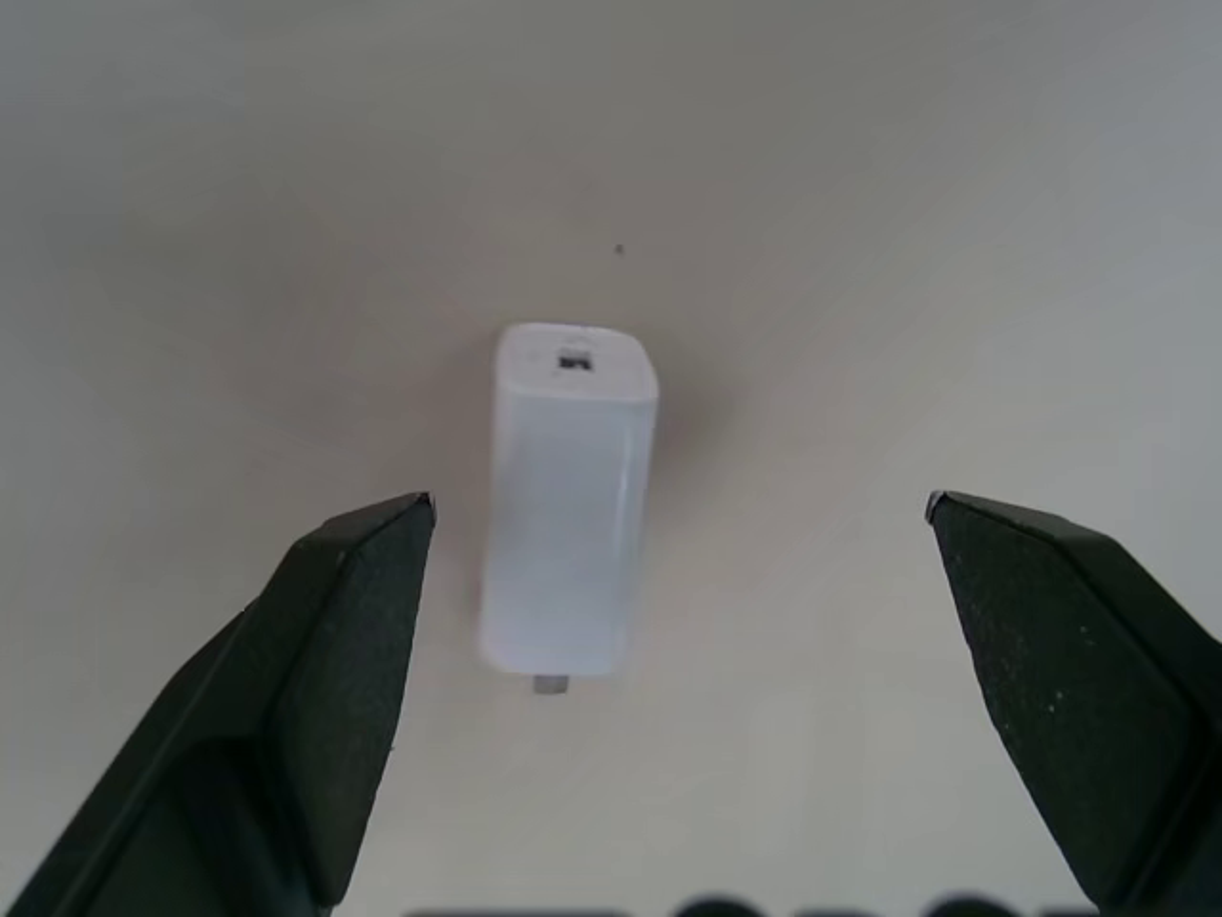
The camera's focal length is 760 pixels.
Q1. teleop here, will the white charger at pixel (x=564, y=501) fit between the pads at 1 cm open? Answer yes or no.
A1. no

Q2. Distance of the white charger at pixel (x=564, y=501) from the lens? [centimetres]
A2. 10.8 cm

